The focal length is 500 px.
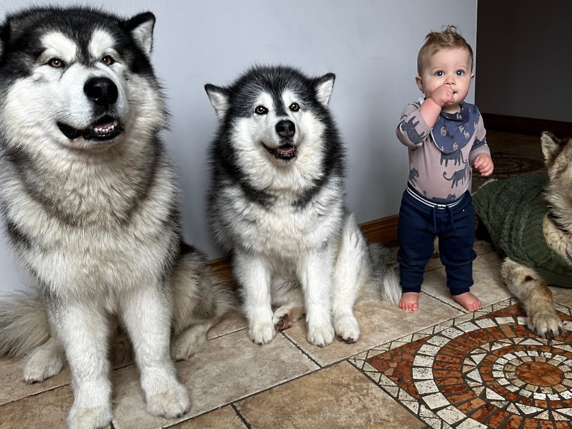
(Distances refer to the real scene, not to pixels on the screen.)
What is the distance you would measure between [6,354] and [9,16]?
1.57m

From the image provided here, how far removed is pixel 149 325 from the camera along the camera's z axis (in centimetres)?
194

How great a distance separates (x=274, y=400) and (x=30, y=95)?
4.46 feet

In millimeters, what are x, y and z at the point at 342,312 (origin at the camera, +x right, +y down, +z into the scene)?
(278, 477, 2400)

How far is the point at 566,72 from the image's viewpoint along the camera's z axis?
20.6 ft

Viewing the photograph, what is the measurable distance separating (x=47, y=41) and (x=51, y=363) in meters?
1.39

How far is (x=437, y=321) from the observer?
7.83ft

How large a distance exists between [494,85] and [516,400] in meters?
6.49

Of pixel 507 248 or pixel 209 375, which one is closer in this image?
pixel 209 375

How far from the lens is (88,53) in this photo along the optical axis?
1.60 meters

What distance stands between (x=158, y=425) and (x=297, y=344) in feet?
2.33

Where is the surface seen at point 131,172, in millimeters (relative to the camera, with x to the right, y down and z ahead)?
(-550, -150, 1817)

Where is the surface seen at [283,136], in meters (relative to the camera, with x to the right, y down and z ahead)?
(-0.01, -0.31, 1.97)

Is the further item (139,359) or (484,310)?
(484,310)

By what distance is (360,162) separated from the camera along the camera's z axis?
10.4 feet

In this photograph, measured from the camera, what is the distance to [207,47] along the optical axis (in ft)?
8.59

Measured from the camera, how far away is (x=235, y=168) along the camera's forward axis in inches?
86.2

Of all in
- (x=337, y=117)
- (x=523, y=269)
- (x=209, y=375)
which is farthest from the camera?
(x=337, y=117)

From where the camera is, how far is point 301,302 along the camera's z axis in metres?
2.55

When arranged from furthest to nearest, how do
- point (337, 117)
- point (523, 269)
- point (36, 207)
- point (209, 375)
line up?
point (337, 117), point (523, 269), point (209, 375), point (36, 207)

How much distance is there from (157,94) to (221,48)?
3.12 ft

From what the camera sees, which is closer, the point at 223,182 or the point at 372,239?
the point at 223,182

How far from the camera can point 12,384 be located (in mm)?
2219
